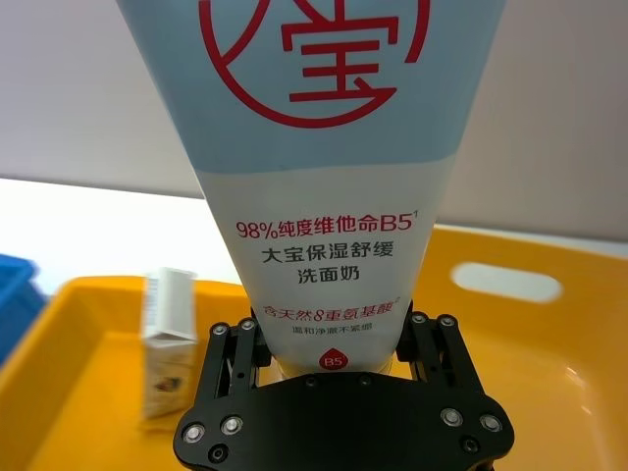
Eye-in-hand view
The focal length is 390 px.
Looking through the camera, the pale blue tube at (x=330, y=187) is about 83 millimeters away.
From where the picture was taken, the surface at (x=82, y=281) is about 328 millimeters away.
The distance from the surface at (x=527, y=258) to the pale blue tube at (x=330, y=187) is 264 millimeters.
